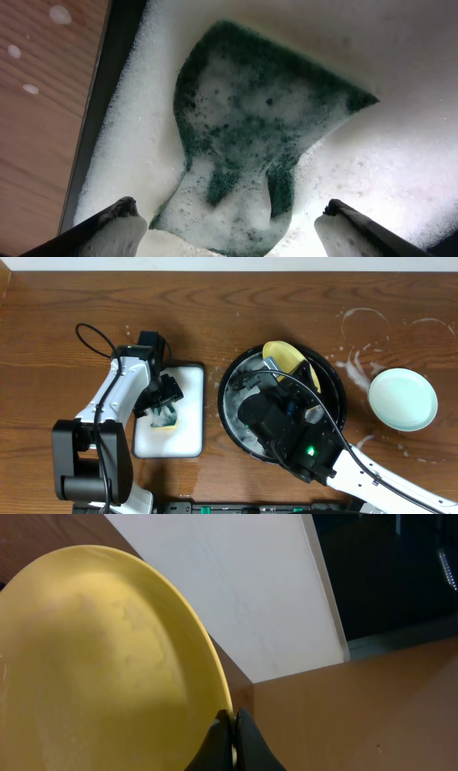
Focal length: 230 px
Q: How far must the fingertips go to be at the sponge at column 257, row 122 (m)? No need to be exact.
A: 0.04
